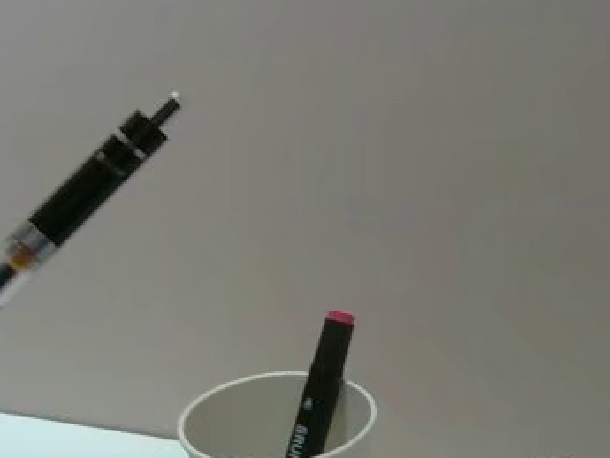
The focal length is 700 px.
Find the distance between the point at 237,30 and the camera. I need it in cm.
From the lens, the point at 237,30 is about 41.6 centimeters away.

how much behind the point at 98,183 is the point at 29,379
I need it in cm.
From the viewpoint, the point at 29,379 is farther than the point at 98,183 by approximately 36.8 centimeters.

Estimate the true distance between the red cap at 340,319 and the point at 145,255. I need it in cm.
The actual distance between the red cap at 340,319 and the point at 145,255 is close to 19.5 centimeters.

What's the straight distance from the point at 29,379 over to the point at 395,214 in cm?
A straight line from the point at 29,379 to the point at 395,214 would be 34.1 centimeters long.

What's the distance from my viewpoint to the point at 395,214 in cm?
From the look of it, the point at 395,214 is 41.1 centimeters from the camera.

